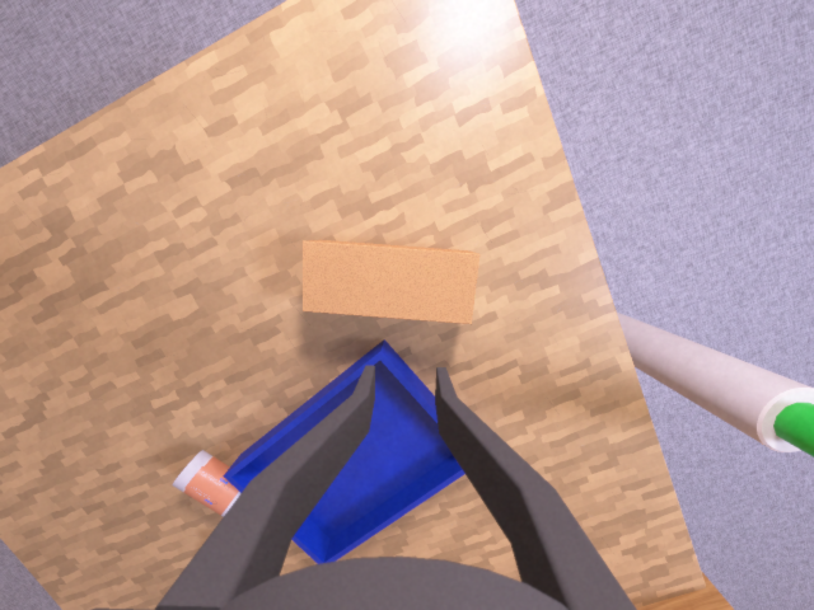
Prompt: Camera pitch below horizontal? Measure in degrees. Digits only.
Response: 77

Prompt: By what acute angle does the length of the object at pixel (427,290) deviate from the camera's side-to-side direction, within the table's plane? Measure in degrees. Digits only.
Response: 4

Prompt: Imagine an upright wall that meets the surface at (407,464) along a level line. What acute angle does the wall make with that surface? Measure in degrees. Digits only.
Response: 90

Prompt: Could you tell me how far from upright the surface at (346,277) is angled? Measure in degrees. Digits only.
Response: 90

